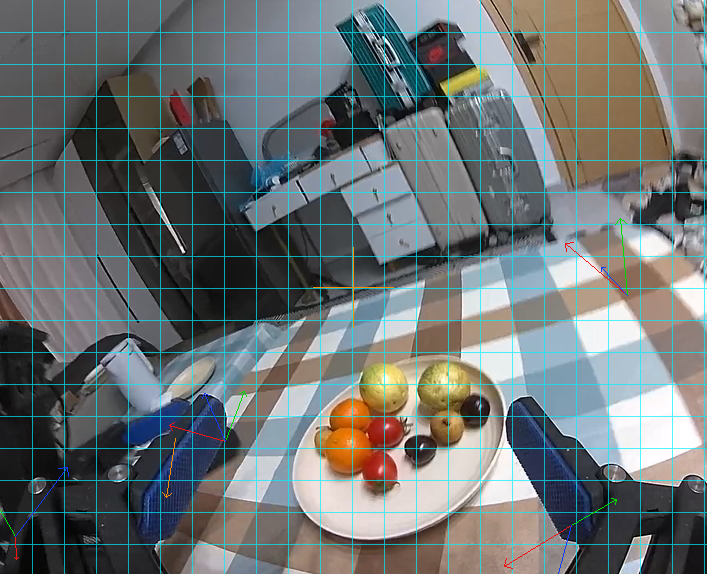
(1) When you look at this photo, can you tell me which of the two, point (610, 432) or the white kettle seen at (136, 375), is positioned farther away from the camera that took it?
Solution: white kettle seen at (136, 375)
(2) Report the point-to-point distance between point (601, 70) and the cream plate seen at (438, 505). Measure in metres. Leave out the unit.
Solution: 2.48
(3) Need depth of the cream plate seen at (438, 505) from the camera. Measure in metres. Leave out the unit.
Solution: 0.21
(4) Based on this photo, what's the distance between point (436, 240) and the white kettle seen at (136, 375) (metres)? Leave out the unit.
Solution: 1.55
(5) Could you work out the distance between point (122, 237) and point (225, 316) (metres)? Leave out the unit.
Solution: 1.28
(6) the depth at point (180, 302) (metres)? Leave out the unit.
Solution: 2.72
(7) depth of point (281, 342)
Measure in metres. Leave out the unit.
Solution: 0.64
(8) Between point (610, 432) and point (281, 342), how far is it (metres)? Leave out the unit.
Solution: 0.57
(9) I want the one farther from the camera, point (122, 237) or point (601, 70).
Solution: point (122, 237)
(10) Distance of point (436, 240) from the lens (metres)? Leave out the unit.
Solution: 1.80
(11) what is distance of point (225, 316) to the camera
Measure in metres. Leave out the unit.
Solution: 2.59
